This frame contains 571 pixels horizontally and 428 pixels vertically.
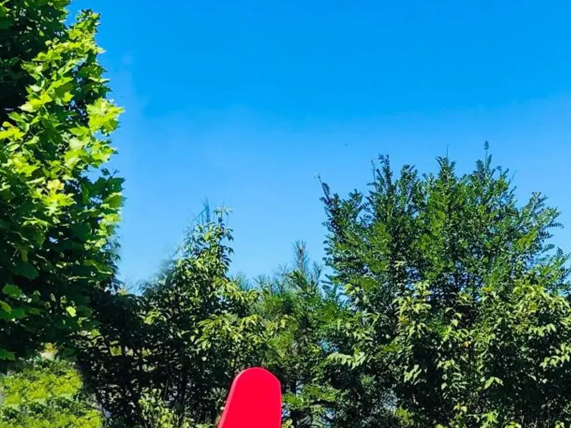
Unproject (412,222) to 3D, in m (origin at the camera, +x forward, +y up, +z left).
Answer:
(23.01, -0.22, -3.10)

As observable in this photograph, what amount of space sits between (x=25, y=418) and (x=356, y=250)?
8.51 m

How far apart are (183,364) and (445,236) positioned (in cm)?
880

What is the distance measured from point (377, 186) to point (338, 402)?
5.46m

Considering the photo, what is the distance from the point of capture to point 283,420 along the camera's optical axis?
67.5 ft

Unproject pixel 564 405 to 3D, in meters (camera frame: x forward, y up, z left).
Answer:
(15.96, -3.30, -4.77)

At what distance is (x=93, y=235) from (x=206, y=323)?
218 cm

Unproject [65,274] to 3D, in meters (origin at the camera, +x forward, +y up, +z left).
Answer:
(13.81, -0.85, 3.02)

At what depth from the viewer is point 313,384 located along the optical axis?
21.8 m

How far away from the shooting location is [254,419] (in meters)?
10.6

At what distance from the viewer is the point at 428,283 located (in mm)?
21562

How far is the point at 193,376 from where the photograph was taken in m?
15.7

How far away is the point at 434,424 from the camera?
18481 mm

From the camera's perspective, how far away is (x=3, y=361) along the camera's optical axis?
14.0m

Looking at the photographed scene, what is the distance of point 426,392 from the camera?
67.4ft

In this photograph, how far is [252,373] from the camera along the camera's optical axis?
10517 mm

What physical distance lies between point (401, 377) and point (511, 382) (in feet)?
14.9
